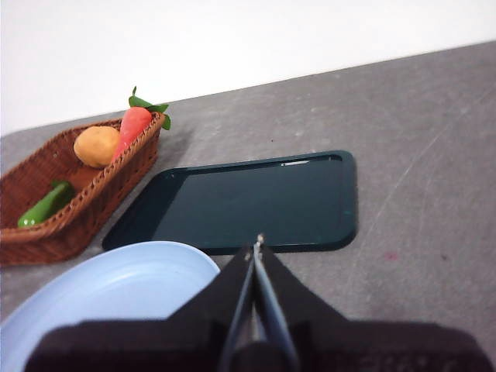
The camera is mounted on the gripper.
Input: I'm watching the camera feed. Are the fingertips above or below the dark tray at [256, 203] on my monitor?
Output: below
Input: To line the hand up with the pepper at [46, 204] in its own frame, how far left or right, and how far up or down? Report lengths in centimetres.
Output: left: 23.8 centimetres and down: 9.5 centimetres
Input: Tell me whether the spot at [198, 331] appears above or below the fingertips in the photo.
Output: below
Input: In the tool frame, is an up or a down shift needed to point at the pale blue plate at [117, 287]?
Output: down
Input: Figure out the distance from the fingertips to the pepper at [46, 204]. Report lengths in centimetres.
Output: 36.8 centimetres
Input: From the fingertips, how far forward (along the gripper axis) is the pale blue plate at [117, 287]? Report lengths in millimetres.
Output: 162 millimetres
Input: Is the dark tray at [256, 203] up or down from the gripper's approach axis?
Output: down
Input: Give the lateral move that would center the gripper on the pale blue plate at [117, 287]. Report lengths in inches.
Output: left: 5.0 inches
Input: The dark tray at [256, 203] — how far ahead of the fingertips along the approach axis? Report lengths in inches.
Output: 9.5 inches
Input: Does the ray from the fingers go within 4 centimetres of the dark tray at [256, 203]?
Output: no
